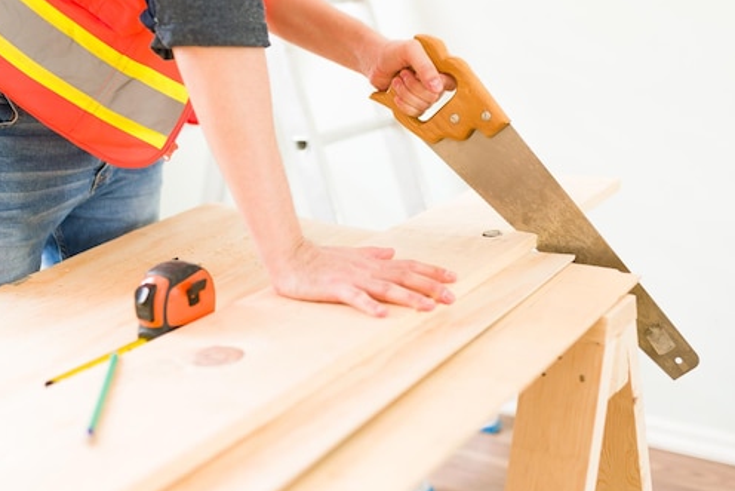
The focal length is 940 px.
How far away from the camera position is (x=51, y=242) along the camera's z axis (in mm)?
1534

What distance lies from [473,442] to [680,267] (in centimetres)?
71

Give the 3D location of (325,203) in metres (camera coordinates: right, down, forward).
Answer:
(-0.10, -0.10, 2.22)

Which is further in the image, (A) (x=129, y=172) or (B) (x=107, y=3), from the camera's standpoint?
(A) (x=129, y=172)

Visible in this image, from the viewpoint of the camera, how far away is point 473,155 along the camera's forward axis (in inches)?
51.5

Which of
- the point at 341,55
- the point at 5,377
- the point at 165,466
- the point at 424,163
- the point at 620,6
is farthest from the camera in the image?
the point at 424,163

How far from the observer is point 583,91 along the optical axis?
89.1 inches

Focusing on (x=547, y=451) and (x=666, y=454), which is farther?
(x=666, y=454)

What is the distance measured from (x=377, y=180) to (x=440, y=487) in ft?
2.90

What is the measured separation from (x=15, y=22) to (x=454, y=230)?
0.65m

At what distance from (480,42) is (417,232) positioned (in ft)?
3.77

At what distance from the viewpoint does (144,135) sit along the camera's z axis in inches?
51.7

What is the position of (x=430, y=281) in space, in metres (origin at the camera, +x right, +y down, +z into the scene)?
(0.07, 0.04, 1.09)

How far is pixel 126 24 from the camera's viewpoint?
47.6 inches

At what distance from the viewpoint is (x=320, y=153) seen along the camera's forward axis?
2222 mm

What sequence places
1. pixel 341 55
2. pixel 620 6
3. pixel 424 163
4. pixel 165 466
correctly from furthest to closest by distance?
pixel 424 163
pixel 620 6
pixel 341 55
pixel 165 466

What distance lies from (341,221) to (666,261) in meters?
0.86

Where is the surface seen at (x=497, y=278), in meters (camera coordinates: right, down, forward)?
(0.17, 0.04, 1.21)

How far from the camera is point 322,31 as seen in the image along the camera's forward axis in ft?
4.58

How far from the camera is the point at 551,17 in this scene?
7.40 ft

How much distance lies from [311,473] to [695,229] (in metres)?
1.64

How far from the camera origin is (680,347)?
1.34m
